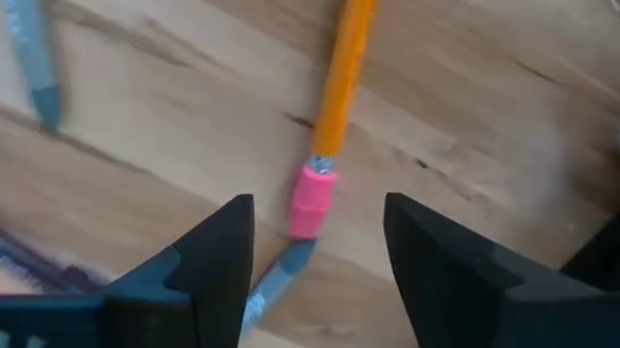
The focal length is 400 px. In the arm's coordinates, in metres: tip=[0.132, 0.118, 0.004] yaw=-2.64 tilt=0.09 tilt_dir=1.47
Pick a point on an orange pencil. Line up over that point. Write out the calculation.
Orange pencil: at (351, 42)
Going straight down, the gripper lands at: (324, 183)
Error right in the image ≈ 0.005 m
Error up in the image ≈ 0.042 m
Image right, in the arm's axes = (cos(yaw), sin(yaw)) = (cos(-2.64), sin(-2.64)) = (-0.877, -0.481)
Image up, in the arm's axes = (-sin(yaw), cos(yaw)) = (0.481, -0.877)
Move = error right × image right + error up × image up = 0.005 × (-0.877, -0.481) + 0.042 × (0.481, -0.877) = (0.016, -0.039) m
Target = tip + move = (0.132, 0.118) + (0.016, -0.039) = (0.148, 0.079) m
Length of the move = √(0.016² + (-0.039)²) = 0.042 m
Lined up before moving (within 0.02 m)? 0.042 ≥ 0.02, so no
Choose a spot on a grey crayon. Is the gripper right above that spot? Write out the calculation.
Grey crayon: at (24, 10)
Going straight down, the gripper lands at: (324, 183)
Error right in the image ≈ -0.081 m
Error up in the image ≈ 0.050 m
Image right, in the arm's axes = (cos(yaw), sin(yaw)) = (cos(-2.64), sin(-2.64)) = (-0.877, -0.481)
Image up, in the arm's axes = (-sin(yaw), cos(yaw)) = (0.481, -0.877)
Move = error right × image right + error up × image up = -0.081 × (-0.877, -0.481) + 0.050 × (0.481, -0.877) = (0.095, -0.005) m
Target = tip + move = (0.132, 0.118) + (0.095, -0.005) = (0.227, 0.113) m
Length of the move = √(0.095² + (-0.005)²) = 0.095 m
Lined up (within 0.02 m)? 0.095 ≥ 0.02, so no
